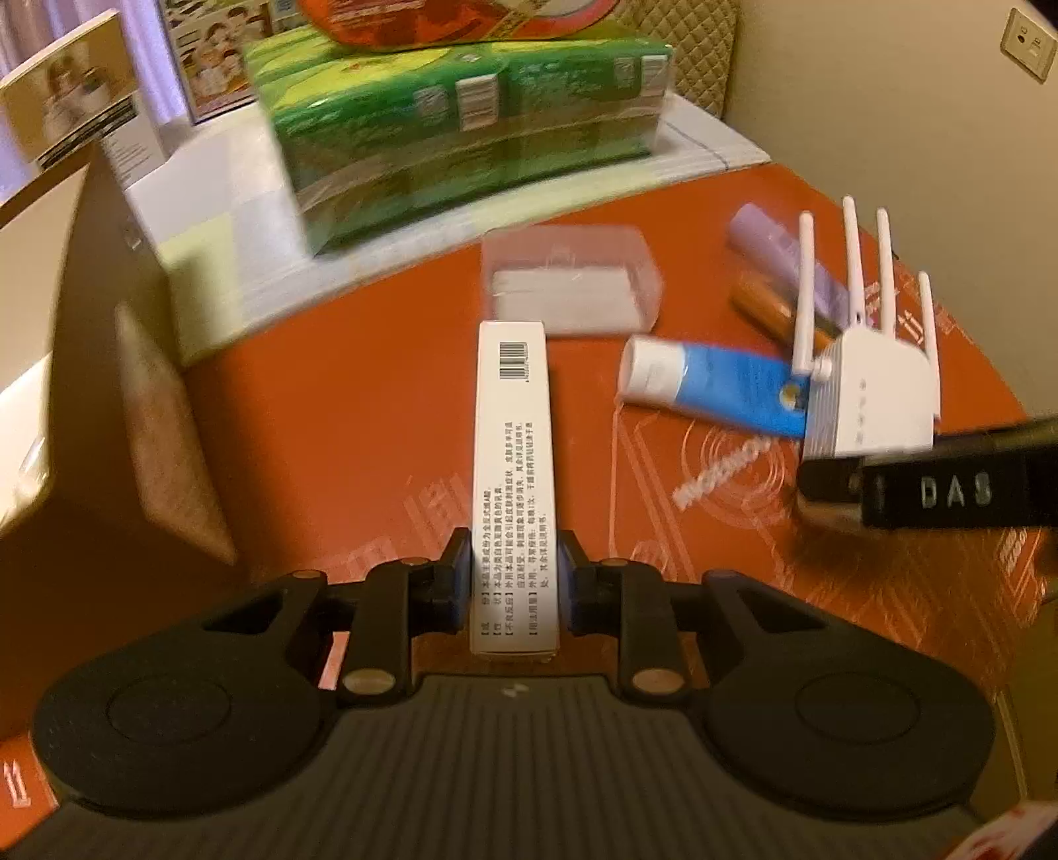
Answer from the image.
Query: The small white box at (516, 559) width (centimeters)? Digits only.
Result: 2.5
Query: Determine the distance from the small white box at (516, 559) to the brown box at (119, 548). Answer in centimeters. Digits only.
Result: 11.1
